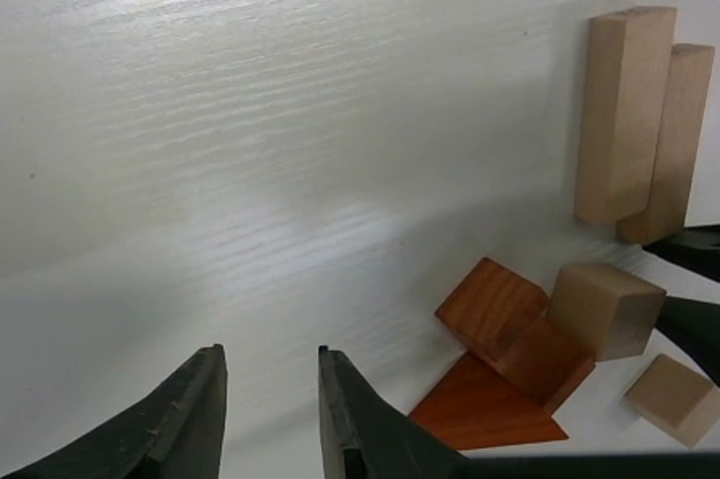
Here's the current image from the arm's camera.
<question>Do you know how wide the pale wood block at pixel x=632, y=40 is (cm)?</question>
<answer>Approx. 2.9 cm.</answer>
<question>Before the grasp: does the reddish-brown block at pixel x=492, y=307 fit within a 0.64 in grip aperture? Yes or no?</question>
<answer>No.</answer>
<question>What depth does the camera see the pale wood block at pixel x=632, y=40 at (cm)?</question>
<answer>Approx. 20.9 cm.</answer>
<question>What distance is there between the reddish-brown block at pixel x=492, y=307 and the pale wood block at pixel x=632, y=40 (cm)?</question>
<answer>Approx. 10.1 cm.</answer>
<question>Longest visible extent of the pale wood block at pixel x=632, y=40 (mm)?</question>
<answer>Approx. 76 mm.</answer>
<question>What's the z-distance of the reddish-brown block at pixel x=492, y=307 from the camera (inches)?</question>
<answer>Approx. 8.9 in.</answer>
